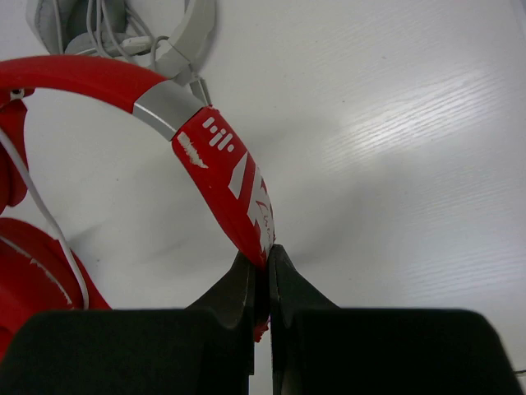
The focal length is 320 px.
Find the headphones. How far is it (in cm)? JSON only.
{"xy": [70, 26], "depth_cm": 35.7}
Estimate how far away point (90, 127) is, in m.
0.47
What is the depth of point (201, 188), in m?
0.10
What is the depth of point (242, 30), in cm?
37.2
